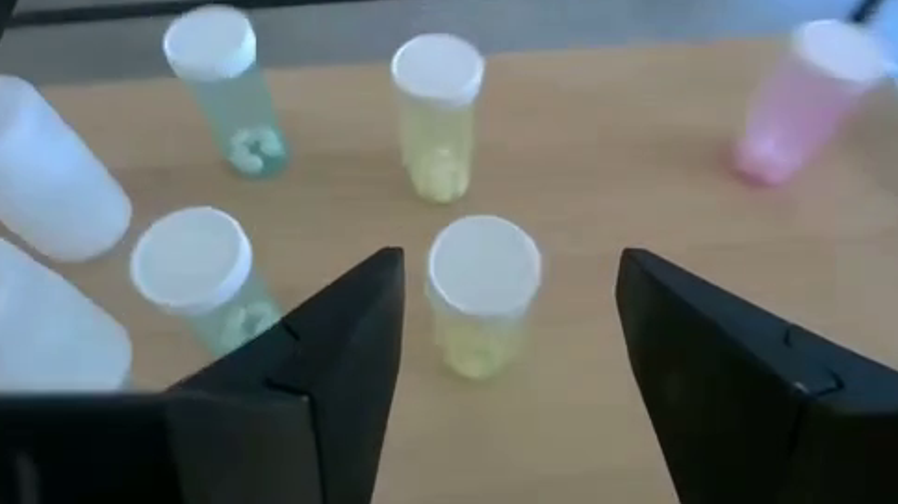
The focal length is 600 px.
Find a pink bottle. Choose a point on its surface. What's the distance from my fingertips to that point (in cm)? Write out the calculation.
Where the fingertips would meet: pixel (510, 284), depth ~ 11.0 cm
Pink bottle: pixel (833, 65), depth ~ 18.2 cm
Ahead = object depth - fingertip depth = 18.2 - 11.0 = 7.2 cm
Right of the fingertips ~ 10.6 cm
Down from the fingertips ~ -5.4 cm
Total distance = sqrt(ahead**2 + right**2 + down**2) = sqrt(7.2**2 + 10.6**2 + (-5.4)**2) = 13.9 cm
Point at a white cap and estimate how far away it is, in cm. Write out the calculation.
Position in the image: (208, 43)
Opposite edges: (162, 43), (255, 43)
Span in pixels = 255 - 162 = 93 px
Physical span ~ 2.8 cm
Depth = focal length * physical span / span in pixels = 600 * 2.8 / 93 = 18.1 cm
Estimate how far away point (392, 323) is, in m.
0.095
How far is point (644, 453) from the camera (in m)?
0.174
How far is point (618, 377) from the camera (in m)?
0.187
